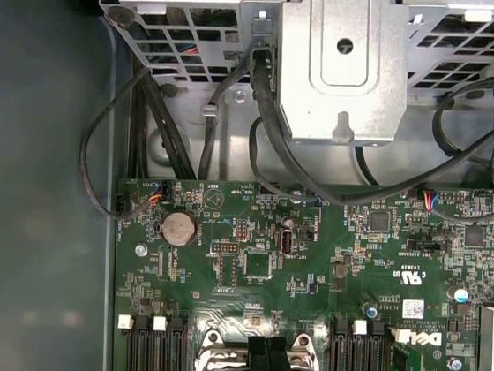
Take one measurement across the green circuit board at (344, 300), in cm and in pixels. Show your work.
Actual size ≈ 22.5 cm
Edges: (115, 290), (479, 307)
Size in pixels = sqrt((479 - 115)^2 + (307 - 290)^2) = 364 px
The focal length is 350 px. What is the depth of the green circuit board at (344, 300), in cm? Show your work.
Distance from the camera = focal length * actual size / size in pixels = 350 * 22.5 / 364 = 21.6 cm
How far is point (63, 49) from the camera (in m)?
0.158
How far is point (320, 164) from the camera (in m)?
0.227
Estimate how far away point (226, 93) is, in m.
0.226
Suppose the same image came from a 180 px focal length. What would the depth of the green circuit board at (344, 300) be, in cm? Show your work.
Distance from the camera = focal length * actual size / size in pixels = 180 * 22.5 / 364 = 11.1 cm
